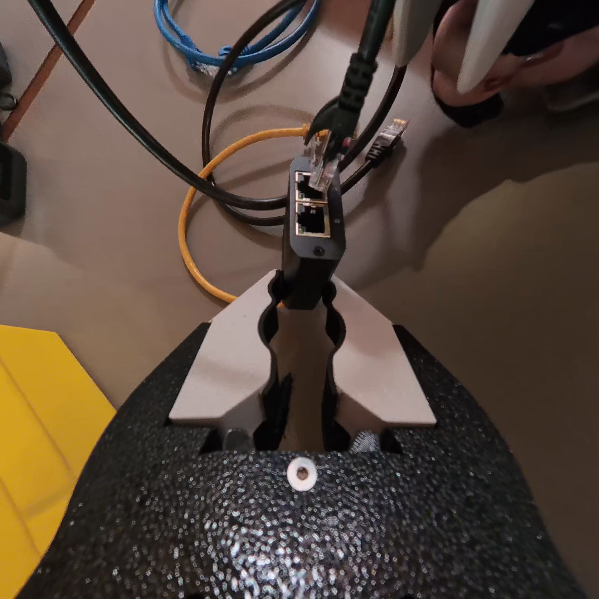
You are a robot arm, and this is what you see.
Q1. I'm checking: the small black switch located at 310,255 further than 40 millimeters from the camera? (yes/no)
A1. yes

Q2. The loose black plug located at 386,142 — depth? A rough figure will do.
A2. 164 millimeters

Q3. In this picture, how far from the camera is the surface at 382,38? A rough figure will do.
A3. 70 millimeters

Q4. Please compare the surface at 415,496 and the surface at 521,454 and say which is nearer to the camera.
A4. the surface at 415,496

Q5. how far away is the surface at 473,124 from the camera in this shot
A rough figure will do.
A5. 153 millimeters

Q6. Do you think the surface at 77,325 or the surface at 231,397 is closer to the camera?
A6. the surface at 231,397

